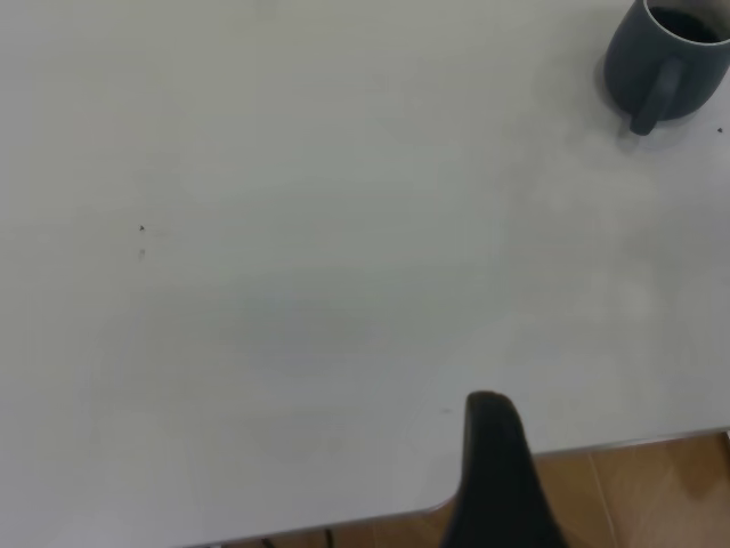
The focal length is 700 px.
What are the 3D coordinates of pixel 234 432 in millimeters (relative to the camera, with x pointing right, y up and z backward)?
(-93, -100, -470)

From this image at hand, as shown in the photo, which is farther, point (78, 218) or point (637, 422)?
point (78, 218)

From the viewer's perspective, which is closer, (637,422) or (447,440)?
(447,440)

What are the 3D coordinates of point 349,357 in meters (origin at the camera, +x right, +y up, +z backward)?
(-0.016, -0.054, -0.493)

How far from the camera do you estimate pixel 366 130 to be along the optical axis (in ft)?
1.91

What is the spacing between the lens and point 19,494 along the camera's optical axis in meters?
0.45

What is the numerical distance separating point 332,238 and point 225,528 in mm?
219

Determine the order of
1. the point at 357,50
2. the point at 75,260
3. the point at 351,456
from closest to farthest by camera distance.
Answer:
the point at 351,456 → the point at 75,260 → the point at 357,50

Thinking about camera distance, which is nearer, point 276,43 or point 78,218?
point 78,218

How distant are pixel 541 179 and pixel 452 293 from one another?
4.98 inches

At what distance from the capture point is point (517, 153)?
1.875 feet

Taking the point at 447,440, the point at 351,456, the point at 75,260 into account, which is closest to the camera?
the point at 447,440

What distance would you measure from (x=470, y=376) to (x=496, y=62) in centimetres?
29.0

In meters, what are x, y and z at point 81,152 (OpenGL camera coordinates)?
(-0.234, 0.105, -0.568)

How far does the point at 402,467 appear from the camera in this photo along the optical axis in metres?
0.46

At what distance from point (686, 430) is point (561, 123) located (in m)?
0.26

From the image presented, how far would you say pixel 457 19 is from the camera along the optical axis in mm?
636

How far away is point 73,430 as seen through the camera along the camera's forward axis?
1.539 feet

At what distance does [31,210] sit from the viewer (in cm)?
54.3

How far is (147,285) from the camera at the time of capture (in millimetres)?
516

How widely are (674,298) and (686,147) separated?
0.14 m

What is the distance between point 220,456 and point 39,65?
38.3cm

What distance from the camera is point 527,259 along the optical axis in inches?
20.81
